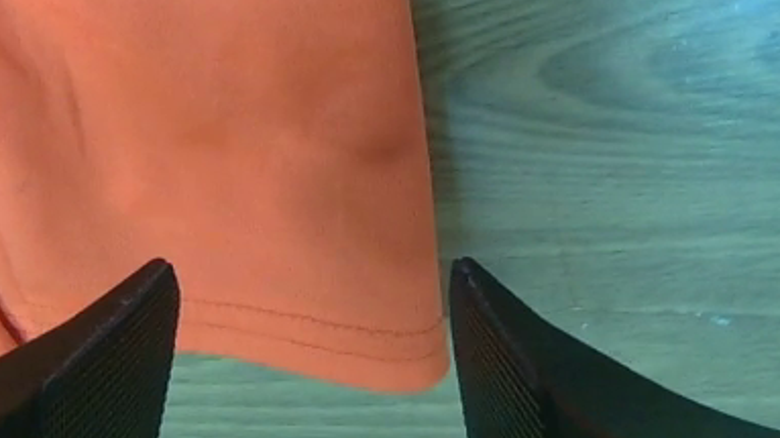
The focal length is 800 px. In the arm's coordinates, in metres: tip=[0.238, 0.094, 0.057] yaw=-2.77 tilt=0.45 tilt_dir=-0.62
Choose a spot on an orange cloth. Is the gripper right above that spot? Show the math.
Orange cloth: at (47, 3)
Going straight down, the gripper lands at: (356, 179)
Gap right in the image ~ -0.074 m
Gap up in the image ~ 0.035 m
Image right, in the arm's axes = (cos(yaw), sin(yaw)) = (cos(-2.77), sin(-2.77)) = (-0.932, -0.363)
Image up, in the arm's axes = (-sin(yaw), cos(yaw)) = (0.363, -0.932)
Move = gap right * image right + gap up * image up = -0.074 * (-0.932, -0.363) + 0.035 * (0.363, -0.932) = (0.082, -0.006) m
Goal = tip + move = (0.238, 0.094) + (0.082, -0.006) = (0.320, 0.088) m
Length of the move = sqrt(0.082**2 + (-0.006)**2) = 0.082 m
Lined up (within 0.02 m)? 0.082 >= 0.02, so no
